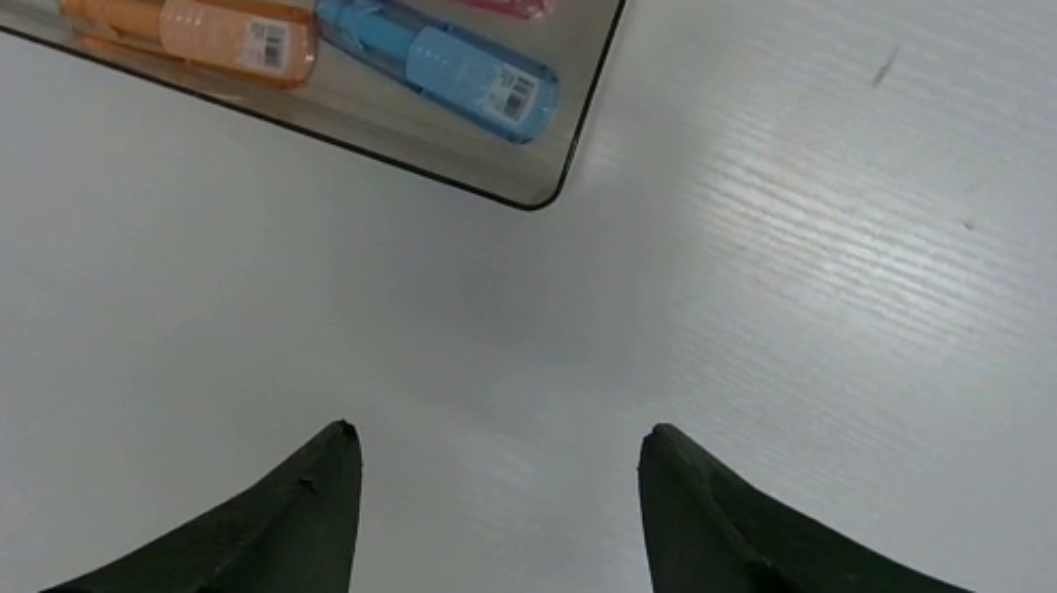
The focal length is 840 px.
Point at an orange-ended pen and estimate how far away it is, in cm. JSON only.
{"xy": [247, 37], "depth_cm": 27.3}
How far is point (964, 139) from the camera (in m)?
0.26
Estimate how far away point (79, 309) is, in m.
0.32
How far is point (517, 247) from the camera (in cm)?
29.3
